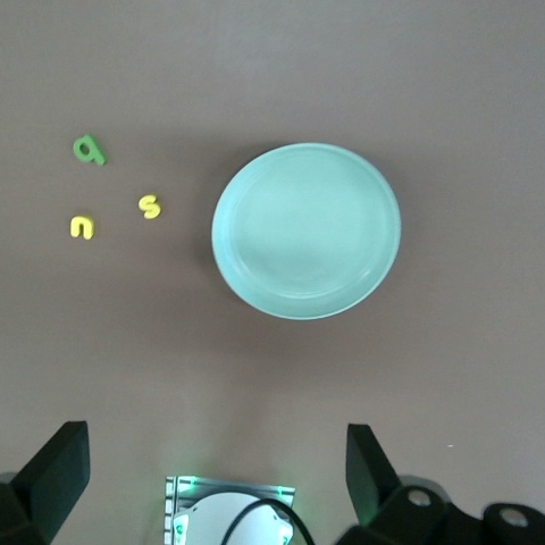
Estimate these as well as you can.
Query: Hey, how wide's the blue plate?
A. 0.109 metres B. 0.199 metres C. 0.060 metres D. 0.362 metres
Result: B. 0.199 metres
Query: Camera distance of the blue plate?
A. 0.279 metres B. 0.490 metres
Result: B. 0.490 metres
